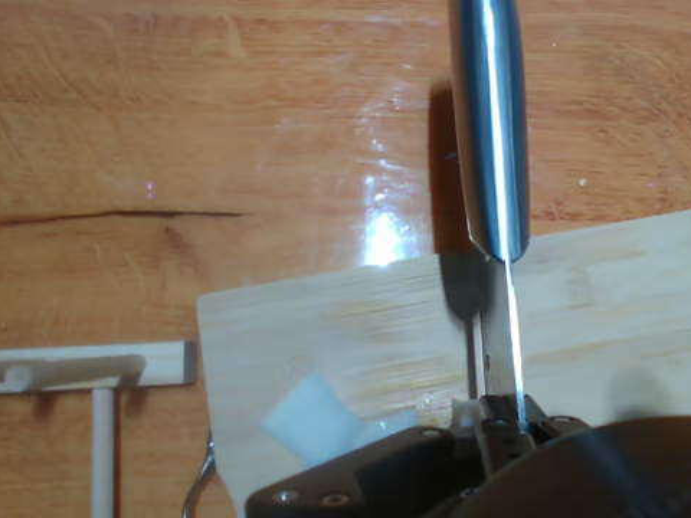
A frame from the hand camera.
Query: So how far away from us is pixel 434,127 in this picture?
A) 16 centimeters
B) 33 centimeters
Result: B
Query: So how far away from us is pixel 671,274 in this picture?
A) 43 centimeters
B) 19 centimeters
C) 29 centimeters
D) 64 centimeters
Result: C
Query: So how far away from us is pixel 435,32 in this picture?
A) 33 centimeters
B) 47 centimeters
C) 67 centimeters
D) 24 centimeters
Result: A
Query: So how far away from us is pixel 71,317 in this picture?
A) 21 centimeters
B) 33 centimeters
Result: B
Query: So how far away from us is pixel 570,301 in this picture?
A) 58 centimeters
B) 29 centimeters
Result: B
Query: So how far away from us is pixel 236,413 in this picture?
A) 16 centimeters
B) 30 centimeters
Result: B
